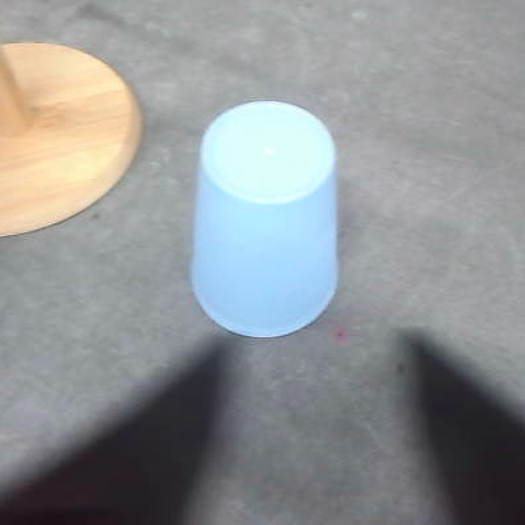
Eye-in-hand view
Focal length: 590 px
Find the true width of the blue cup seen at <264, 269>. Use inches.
2.6 in
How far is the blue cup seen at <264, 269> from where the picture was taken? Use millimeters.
271 mm
